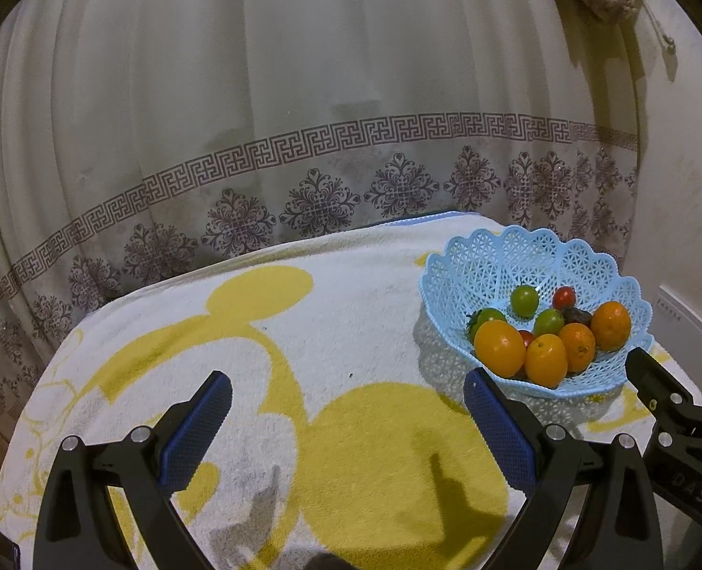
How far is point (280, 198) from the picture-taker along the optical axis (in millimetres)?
476

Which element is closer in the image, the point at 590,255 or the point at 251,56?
the point at 590,255

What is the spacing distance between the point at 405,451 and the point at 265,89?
0.50 m

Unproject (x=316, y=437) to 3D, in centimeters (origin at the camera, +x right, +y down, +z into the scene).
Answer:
(-2.5, 11.1, 19.1)

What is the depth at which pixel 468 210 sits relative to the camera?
575mm

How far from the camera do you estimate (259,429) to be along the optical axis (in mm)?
200

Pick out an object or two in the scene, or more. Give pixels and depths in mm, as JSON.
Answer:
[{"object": "yellow-patterned towel", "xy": [360, 450], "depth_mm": 177}]

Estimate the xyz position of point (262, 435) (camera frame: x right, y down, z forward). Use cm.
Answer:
(-6.8, 11.6, 19.5)

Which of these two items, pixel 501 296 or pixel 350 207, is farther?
pixel 350 207

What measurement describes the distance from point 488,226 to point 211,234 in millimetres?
471

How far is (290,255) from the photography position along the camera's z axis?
44.0 cm

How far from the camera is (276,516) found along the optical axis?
0.14 metres

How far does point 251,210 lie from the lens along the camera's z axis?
1.598 ft

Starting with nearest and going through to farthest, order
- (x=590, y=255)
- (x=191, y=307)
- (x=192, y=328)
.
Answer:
(x=590, y=255)
(x=192, y=328)
(x=191, y=307)

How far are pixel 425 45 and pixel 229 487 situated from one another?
655 millimetres

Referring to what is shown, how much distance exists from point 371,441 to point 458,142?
0.53 metres

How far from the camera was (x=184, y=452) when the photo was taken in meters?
0.07

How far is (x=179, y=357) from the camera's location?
275mm
